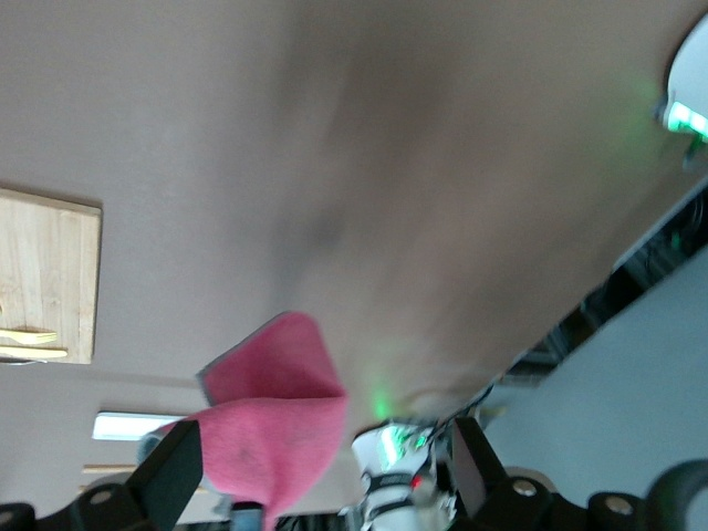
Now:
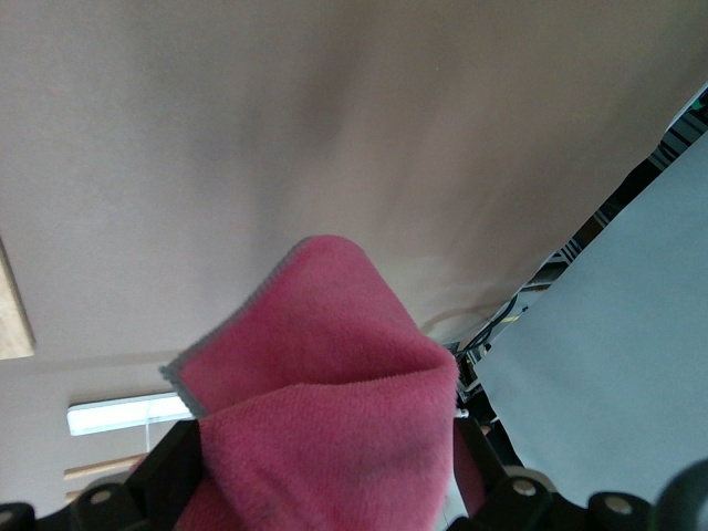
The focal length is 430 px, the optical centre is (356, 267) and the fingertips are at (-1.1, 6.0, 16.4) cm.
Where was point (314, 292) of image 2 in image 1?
[284, 345]
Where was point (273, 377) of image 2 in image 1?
[254, 390]
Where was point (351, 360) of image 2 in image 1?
[297, 387]
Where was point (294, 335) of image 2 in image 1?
[268, 368]
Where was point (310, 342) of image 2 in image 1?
[276, 374]
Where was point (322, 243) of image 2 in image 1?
[295, 317]
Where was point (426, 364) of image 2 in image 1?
[334, 394]
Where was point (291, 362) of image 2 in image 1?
[265, 383]
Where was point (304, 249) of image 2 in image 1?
[283, 318]
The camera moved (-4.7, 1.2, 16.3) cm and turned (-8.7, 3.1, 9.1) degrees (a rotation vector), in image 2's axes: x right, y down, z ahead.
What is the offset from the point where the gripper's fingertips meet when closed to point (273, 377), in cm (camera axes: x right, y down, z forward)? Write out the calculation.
Match in image 1: (254, 390)
Lens distortion: small
With the camera's turn undone = (254, 390) rotated by (8.7, -3.1, -9.1) degrees = (248, 339)
Disparity in y = 339 - 377 = -38 px
Pixels from centre = 339 - 267 = 72 px
Depth = (focal length * move down - pixels from centre * move ahead) / disparity = (430 * 1.2 - 72 * 16.3) / (-38) = (516 - 1173.6) / (-38) = -657.6 / (-38) = 17.3 cm
Right of the camera = (x - centre x) * depth / focal length = (273 - 356) * 17.3 / 430 = -3.3 cm
Down from the camera = (y - centre y) * depth / focal length = (377 - 267) * 17.3 / 430 = 4.4 cm
From the fingertips = (right, down, depth) - fingertips = (-3.3, 4.4, 17.3) - (-1.1, 6.0, 16.4) = (-2.2, -1.6, 0.9) cm
Between the fingers? maybe
